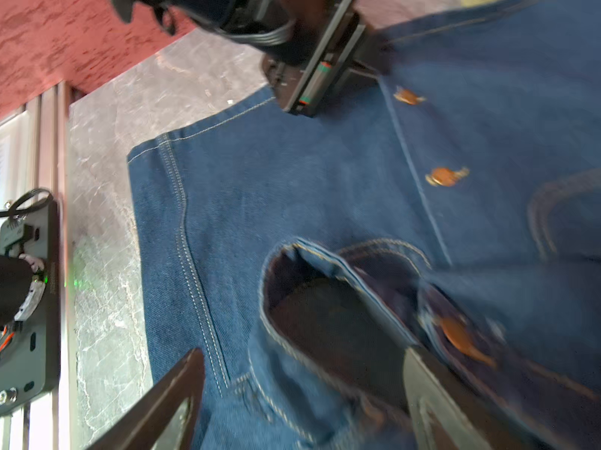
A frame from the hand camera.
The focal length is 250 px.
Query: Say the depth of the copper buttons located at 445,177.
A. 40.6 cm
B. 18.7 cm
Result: B. 18.7 cm
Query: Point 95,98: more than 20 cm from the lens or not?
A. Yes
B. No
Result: A. Yes
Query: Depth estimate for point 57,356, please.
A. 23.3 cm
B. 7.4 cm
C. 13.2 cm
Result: A. 23.3 cm
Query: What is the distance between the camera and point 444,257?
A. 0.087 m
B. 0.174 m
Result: B. 0.174 m
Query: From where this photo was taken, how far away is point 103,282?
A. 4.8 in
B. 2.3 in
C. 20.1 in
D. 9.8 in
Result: D. 9.8 in
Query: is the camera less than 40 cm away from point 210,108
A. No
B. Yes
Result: B. Yes
